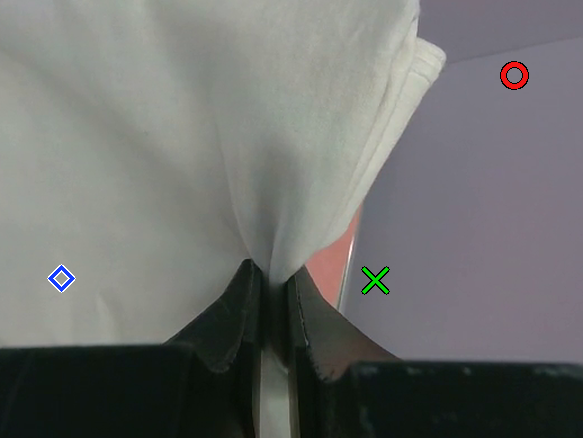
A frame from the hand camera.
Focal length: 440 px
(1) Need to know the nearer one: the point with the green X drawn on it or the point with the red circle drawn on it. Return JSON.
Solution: {"answer": "point with the red circle drawn on it"}
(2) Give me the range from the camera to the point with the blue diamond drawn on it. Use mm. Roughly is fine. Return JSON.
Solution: {"answer_mm": 197}
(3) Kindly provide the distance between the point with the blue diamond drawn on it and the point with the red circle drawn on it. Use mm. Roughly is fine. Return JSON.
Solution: {"answer_mm": 450}
